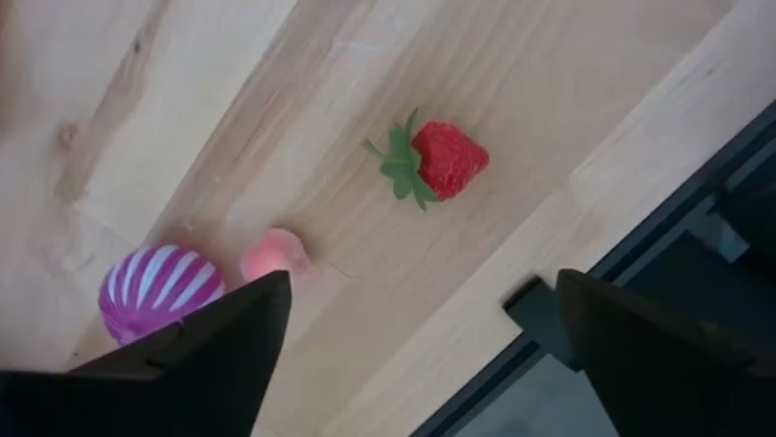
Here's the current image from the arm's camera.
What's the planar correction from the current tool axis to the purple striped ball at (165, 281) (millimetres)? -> You'd move 107 mm to the left and 25 mm down.
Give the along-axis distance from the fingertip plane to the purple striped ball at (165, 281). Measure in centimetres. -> About 5.1 cm.
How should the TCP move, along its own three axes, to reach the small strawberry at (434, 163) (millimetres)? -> In gripper coordinates, the offset from the fingertips to the small strawberry at (434, 163) is 7 mm to the right, 24 mm up and 57 mm forward.
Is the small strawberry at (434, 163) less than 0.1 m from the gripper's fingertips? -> yes
